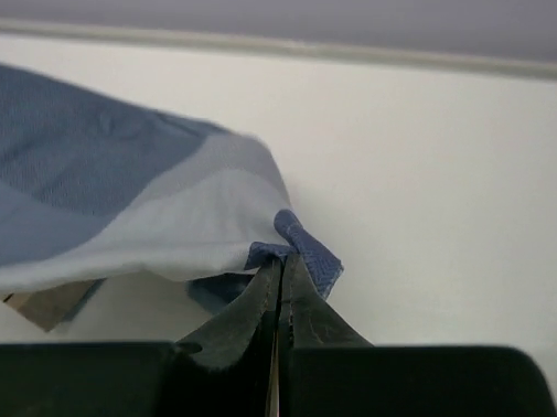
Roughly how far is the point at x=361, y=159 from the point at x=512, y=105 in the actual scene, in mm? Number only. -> 199
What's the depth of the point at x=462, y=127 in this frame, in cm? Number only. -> 49.6
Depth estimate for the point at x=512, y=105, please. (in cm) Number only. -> 50.3
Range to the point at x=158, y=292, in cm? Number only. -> 43.8
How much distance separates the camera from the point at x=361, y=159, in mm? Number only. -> 486
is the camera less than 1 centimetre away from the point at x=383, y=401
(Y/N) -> N.
